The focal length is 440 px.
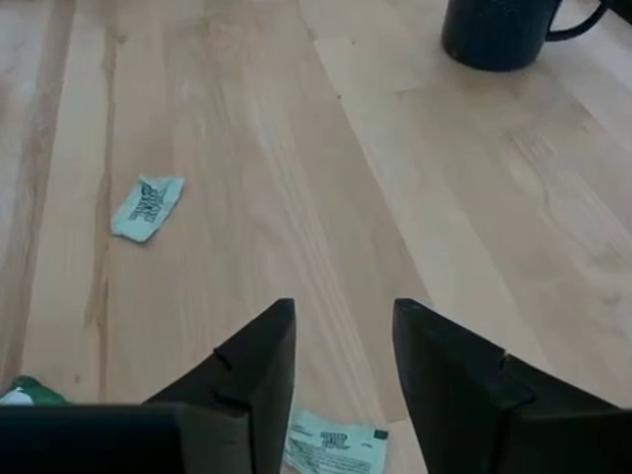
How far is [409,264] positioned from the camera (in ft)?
0.89

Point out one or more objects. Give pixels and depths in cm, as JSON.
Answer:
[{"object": "loose packet", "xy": [330, 448], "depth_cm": 20.7}]

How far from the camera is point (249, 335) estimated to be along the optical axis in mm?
81

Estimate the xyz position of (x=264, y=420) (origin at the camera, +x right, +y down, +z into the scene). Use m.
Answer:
(-0.008, 0.028, 0.066)

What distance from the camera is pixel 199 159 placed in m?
0.33

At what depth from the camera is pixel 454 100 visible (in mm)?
364

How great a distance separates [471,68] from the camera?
390 mm

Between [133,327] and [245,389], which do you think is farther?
[133,327]

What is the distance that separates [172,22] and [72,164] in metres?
0.21

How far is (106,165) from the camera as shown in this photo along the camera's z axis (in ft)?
1.06

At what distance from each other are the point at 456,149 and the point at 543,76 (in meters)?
0.13

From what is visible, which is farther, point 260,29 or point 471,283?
point 260,29

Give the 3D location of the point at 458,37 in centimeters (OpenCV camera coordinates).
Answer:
(12.4, -17.5, 38.6)

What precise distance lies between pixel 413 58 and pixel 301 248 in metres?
0.23

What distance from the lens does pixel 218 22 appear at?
44.4 centimetres

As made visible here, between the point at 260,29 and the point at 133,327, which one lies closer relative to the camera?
the point at 133,327

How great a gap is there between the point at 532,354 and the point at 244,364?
21.5 cm

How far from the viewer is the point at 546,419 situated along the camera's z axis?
2.05 inches
